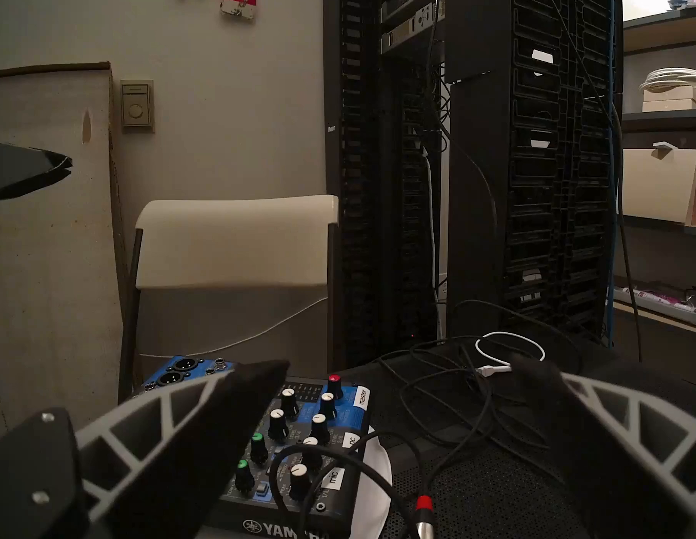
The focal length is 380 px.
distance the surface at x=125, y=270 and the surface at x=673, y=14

My estimate is 183.1cm.

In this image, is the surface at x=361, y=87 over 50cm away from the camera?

Yes

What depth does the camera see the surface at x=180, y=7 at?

96.2cm.

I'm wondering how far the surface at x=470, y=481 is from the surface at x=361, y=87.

It comes to 105.0cm.

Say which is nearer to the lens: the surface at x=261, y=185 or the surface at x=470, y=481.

The surface at x=470, y=481.

